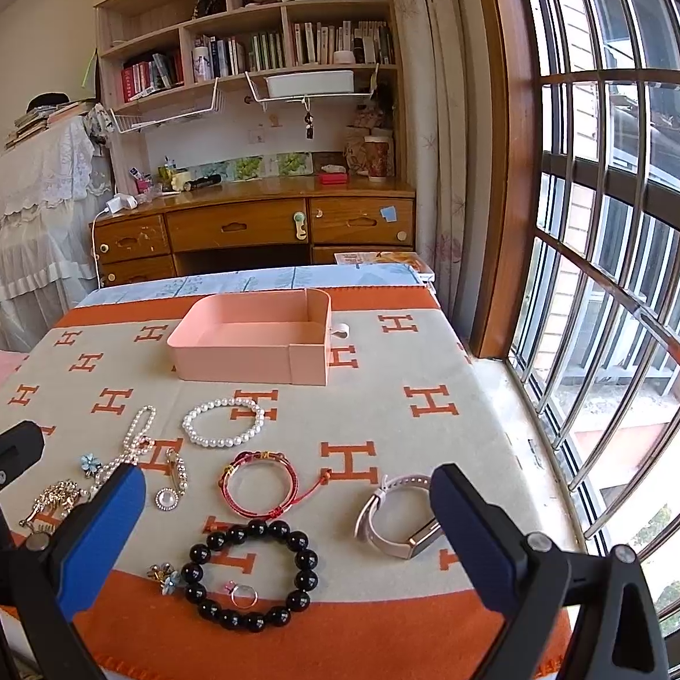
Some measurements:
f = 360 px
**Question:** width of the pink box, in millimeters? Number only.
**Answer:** 188

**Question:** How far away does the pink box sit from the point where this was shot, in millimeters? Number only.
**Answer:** 451

